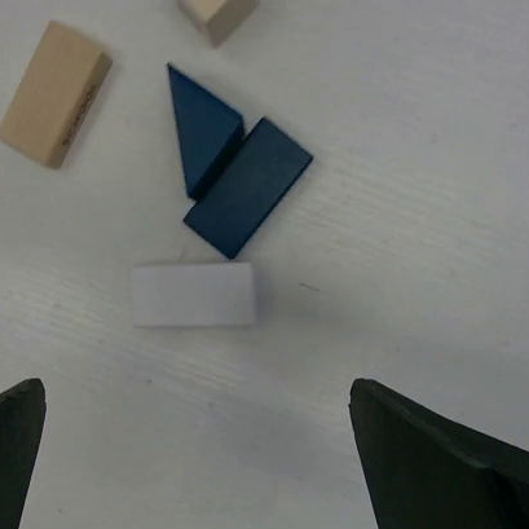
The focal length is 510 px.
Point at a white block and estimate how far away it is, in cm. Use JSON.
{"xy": [193, 292], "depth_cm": 25.6}
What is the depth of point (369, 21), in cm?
22.2
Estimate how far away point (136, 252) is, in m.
0.258
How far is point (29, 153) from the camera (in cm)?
24.3
